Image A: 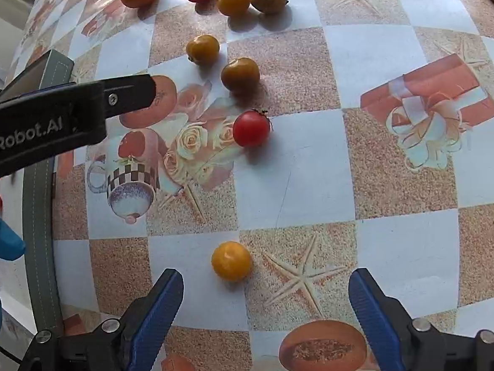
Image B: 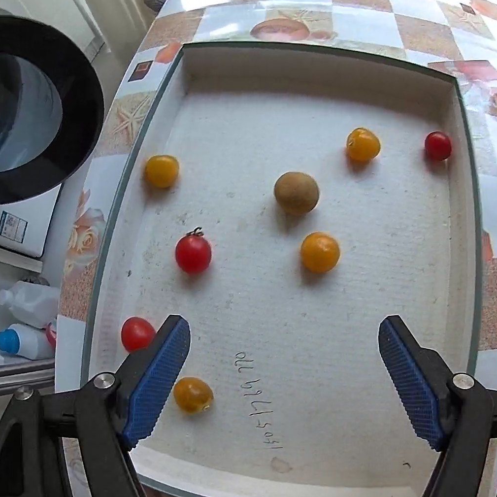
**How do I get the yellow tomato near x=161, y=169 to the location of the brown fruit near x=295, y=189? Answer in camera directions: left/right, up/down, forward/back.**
Right by 8.2 centimetres, down by 1.7 centimetres, back by 1.4 centimetres.

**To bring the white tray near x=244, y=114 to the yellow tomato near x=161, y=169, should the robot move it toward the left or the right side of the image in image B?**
Left.

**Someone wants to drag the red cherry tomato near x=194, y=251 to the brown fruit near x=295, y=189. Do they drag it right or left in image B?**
Right.

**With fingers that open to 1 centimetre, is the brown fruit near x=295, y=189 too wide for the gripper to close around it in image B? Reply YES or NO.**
YES.

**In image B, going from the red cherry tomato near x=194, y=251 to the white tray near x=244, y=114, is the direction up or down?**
Up.

